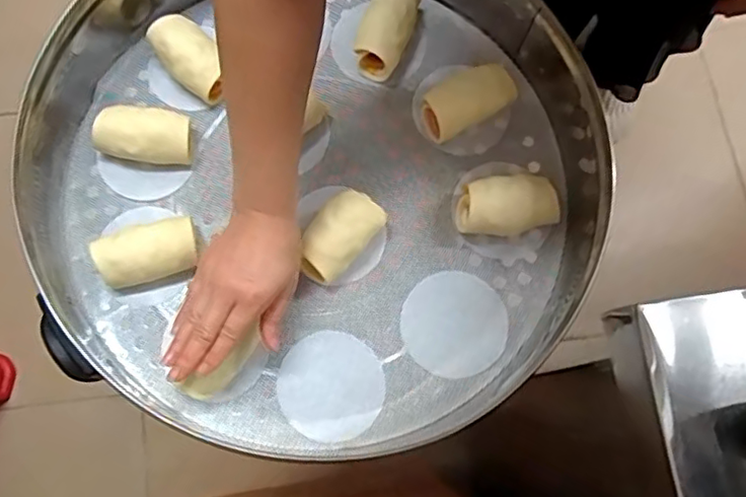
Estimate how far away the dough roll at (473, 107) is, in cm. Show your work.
Opposite edges: (423, 122), (510, 74)
Actual span ≈ 9.9 cm
Apparent span = √((510 − 423)² + (122 − 74)²) = 99 px
Focal length ≈ 600 px
Depth = focal length × actual span ÷ apparent span = 600 × 9.9 ÷ 99 = 60.0 cm
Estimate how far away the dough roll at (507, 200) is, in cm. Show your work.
Opposite edges: (454, 210), (559, 200)
Actual span ≈ 10.1 cm
Apparent span = √((559 − 454)² + (210 − 200)²) = 105 px
Depth = focal length × actual span ÷ apparent span = 600 × 10.1 ÷ 105 = 57.7 cm
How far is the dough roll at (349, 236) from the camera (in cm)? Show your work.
Opposite edges: (372, 199), (303, 271)
Actual span ≈ 9.5 cm
Apparent span = √((372 − 303)² + (271 − 199)²) = 100 px
Depth = focal length × actual span ÷ apparent span = 600 × 9.5 ÷ 100 = 57.0 cm
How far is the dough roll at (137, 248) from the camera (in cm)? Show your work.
Opposite edges: (94, 266), (197, 240)
Actual span ≈ 10.3 cm
Apparent span = √((197 − 94)² + (266 − 240)²) = 106 px
Depth = focal length × actual span ÷ apparent span = 600 × 10.3 ÷ 106 = 58.3 cm
